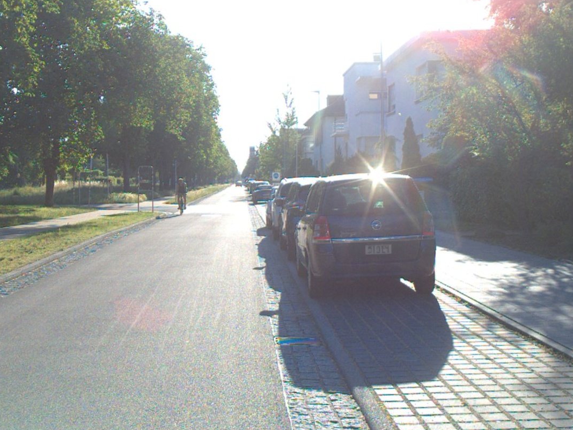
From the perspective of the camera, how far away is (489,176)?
24.2 m

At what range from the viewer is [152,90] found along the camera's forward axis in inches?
1562

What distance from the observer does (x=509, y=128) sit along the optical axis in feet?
64.1

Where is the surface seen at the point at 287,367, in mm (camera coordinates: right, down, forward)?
(3, 1269, 7638)

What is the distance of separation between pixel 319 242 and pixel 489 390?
5.17 meters

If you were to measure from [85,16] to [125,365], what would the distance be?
27.9 metres

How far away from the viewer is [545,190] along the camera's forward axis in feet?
79.2

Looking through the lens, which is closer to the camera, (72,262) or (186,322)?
(186,322)

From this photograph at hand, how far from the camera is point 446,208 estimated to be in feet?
105

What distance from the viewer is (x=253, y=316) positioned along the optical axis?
34.5 ft

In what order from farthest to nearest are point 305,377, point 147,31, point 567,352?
point 147,31 → point 567,352 → point 305,377

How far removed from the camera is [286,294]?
41.6ft

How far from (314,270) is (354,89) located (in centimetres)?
5207

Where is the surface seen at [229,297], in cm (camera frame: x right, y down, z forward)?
(-80, 110, 1217)

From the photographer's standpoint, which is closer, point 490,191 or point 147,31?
point 490,191

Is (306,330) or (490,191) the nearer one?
(306,330)

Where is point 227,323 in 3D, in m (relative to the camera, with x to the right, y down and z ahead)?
(-0.67, 1.18, 9.89)

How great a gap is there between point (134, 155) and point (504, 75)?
57.6 metres

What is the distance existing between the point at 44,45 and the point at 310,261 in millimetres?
21200

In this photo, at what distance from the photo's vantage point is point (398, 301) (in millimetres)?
11464

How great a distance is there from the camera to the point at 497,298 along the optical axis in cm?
1120

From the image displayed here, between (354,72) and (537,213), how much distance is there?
133 feet

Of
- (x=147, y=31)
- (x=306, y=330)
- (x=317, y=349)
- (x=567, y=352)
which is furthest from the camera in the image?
(x=147, y=31)
